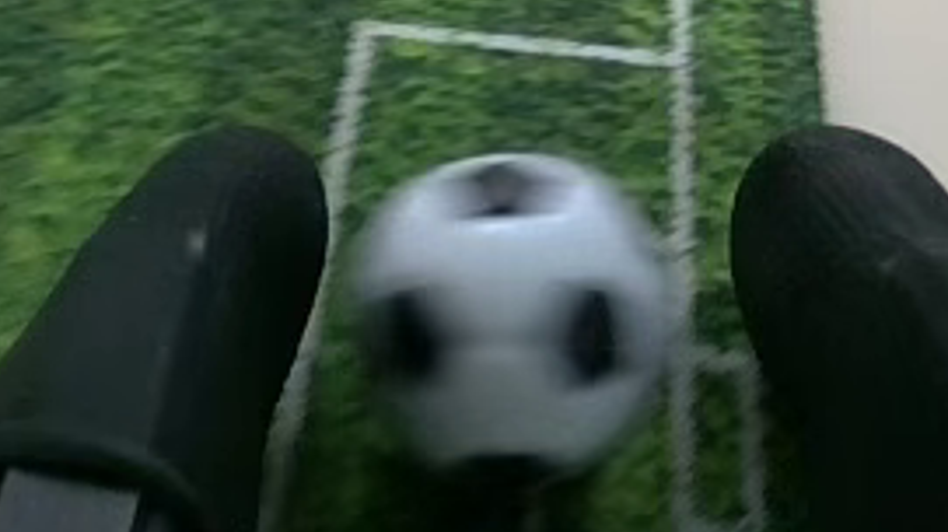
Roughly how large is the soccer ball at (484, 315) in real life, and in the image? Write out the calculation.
Physical span ≈ 2.2 cm
Edges: (358, 315), (669, 315)
Span in pixels = 669 - 358 = 311 px
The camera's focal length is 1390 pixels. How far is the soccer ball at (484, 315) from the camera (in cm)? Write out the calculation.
Depth = focal length * physical span / span in pixels = 1390 * 2.2 / 311 = 9.8 cm
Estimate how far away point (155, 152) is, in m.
0.126
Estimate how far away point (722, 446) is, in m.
0.105
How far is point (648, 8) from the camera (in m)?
0.145
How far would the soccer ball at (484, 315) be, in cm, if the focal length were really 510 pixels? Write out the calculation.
Depth = focal length * physical span / span in pixels = 510 * 2.2 / 311 = 3.6 cm
